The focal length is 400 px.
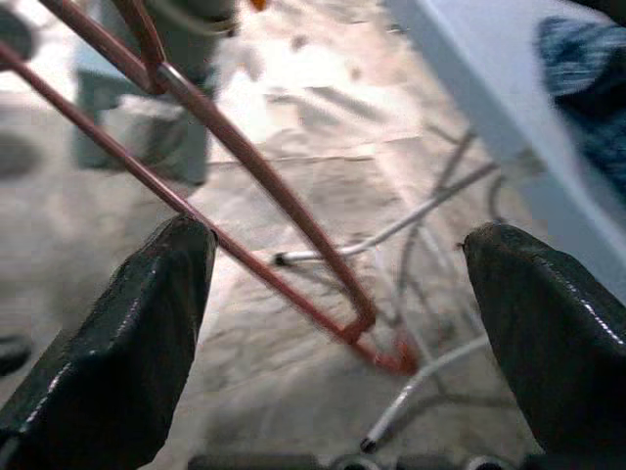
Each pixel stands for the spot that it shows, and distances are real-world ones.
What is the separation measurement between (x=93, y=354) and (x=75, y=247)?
3.119ft

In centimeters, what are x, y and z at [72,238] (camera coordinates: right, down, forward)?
(-53.5, 1.6, 87.5)

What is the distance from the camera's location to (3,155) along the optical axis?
2.986ft

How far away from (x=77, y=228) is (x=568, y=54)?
0.963 meters

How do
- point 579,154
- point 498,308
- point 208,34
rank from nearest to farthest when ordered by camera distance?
point 498,308 < point 579,154 < point 208,34

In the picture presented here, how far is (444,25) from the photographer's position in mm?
447

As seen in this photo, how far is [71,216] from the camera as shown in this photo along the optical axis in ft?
2.940

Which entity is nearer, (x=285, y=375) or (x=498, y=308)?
(x=498, y=308)

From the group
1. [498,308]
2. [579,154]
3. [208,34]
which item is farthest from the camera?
[208,34]

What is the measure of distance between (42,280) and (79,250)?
0.301ft

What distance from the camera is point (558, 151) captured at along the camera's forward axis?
395mm

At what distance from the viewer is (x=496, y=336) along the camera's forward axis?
9.0 centimetres

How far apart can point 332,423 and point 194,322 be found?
89.7 centimetres

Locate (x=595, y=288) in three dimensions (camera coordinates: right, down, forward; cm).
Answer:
(4.8, 1.0, 6.7)

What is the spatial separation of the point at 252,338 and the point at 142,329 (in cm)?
89.2

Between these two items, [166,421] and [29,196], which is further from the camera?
[29,196]

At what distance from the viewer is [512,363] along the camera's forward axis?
83 mm

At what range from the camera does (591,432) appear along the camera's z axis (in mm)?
64

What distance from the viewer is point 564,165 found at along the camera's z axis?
383 mm

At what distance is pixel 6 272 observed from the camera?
807mm

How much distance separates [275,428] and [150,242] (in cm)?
86.1

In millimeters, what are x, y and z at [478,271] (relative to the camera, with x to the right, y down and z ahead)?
(41, 10, 97)

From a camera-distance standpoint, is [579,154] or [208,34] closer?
[579,154]
